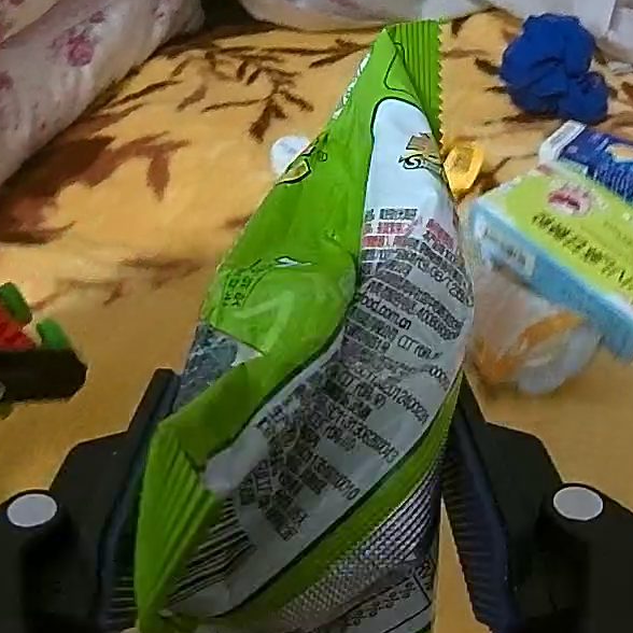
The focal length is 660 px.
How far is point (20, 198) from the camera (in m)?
0.544
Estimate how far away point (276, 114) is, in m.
0.602
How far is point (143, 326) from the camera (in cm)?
36.8
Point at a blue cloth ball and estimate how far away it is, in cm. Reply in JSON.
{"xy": [556, 67], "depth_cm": 51.0}
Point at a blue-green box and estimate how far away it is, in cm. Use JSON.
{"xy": [604, 261], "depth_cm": 35.2}
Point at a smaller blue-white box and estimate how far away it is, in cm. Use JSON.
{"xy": [626, 164], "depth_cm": 42.3}
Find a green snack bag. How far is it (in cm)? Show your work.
Pixel: (335, 336)
Opposite edges: (181, 369), (457, 403)
Apparent span = √((457 − 181)² + (403 − 369)²) = 278 px
Physical span ≈ 4.1 cm
Depth = focal length × physical span ÷ apparent span = 660 × 4.1 ÷ 278 = 9.7 cm
